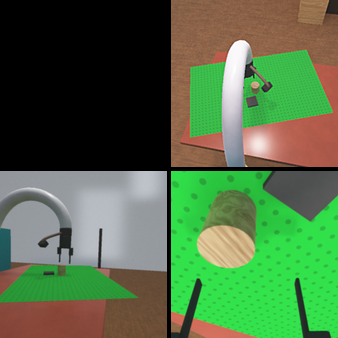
> Give the depth of the tile near 308,189 relative to the camera.
A. 3.5 centimetres B. 27.9 centimetres C. 7.0 centimetres D. 13.9 centimetres
D.
> Which has more distance from the camera: the spot at pixel 260,318 or the cylinder near 229,230?
A. the cylinder near 229,230 B. the spot at pixel 260,318
B.
> Checking: how far is the spot at pixel 208,256 from my camera right now?
A. 29.6 centimetres B. 9.1 centimetres C. 20.0 centimetres D. 13.5 centimetres
D.
> Quick one: depth of the spot at pixel 287,244?
A. 62.6 centimetres B. 19.4 centimetres C. 10.8 centimetres D. 34.9 centimetres
B.
> Please report the distance between the lens and the spot at pixel 184,315.
A. 49.8 centimetres B. 31.7 centimetres
B.
> Guess how far the spot at pixel 234,202 is from the lens.
A. 62.5 centimetres B. 13.7 centimetres C. 29.3 centimetres
B.
